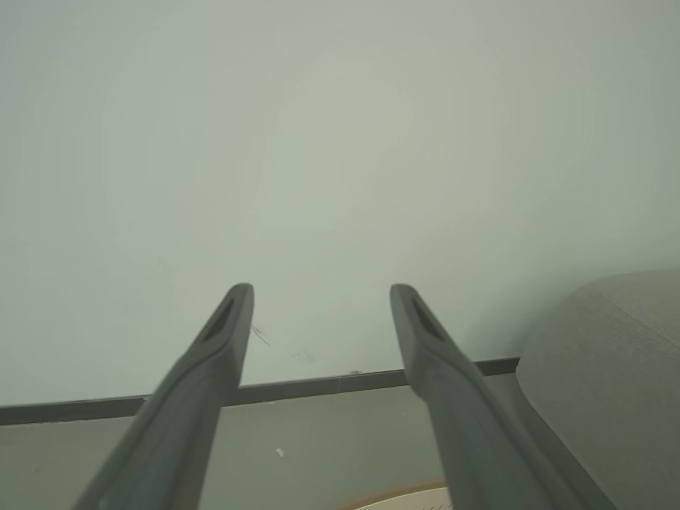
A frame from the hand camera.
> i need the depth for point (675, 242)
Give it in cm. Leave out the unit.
68.3
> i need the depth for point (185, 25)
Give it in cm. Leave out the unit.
34.5
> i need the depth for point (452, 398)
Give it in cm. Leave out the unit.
7.2
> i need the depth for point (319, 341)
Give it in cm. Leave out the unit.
61.4
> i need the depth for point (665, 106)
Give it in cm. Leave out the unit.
51.7
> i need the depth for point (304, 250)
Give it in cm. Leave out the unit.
51.6
